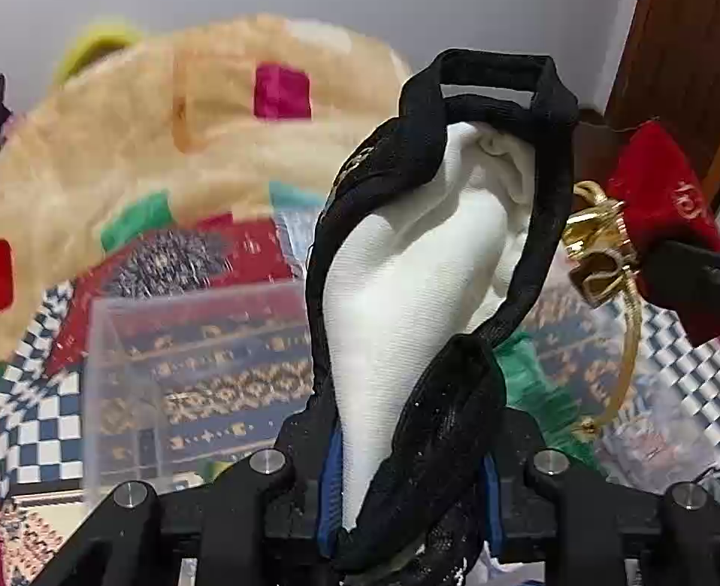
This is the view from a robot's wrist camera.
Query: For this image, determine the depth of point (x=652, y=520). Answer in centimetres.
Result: 6.1 cm.
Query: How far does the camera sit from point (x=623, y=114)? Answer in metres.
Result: 1.839 m.
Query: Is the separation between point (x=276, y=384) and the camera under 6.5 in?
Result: No.
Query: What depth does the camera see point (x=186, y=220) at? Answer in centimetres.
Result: 44.4 cm.
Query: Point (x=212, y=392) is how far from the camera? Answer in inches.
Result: 9.9 in.
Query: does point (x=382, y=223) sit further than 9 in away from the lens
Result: No.
